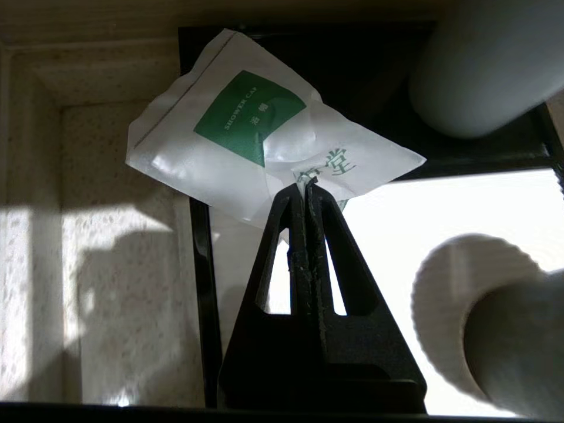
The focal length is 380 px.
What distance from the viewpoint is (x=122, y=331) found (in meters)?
0.23

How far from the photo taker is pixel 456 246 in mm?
239

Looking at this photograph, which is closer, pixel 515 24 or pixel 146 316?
pixel 515 24

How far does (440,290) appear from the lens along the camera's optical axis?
23.0cm

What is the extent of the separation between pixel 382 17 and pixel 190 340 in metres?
0.25

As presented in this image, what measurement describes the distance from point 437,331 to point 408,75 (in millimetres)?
167

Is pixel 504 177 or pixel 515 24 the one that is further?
pixel 504 177

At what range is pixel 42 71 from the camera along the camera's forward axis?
0.24 m

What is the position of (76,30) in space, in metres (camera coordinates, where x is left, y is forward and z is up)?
(0.125, 0.228, 0.110)

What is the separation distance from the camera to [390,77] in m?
0.26

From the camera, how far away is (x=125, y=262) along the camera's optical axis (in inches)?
9.53

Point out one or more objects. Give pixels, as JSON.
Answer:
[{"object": "small squarish white sachet", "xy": [247, 136]}]

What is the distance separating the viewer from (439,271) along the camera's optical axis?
0.23m

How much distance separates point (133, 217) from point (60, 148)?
0.07m

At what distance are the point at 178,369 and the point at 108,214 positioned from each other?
4.34 inches

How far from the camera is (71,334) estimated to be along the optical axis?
0.739 feet

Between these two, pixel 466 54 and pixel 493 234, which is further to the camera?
pixel 493 234

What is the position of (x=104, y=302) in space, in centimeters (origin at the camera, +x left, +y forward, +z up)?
(11.1, 23.3, -5.7)
